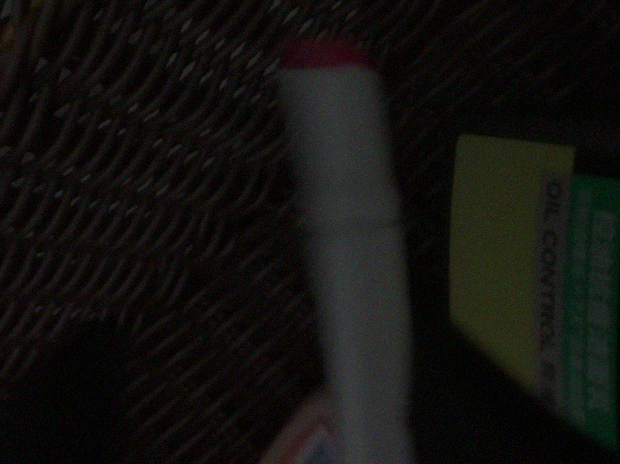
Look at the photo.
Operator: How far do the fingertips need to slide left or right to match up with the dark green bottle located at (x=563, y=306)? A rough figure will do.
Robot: 2 inches to the right
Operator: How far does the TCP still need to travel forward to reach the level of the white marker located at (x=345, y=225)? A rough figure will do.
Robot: 2 inches
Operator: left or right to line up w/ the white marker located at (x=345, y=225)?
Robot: Right
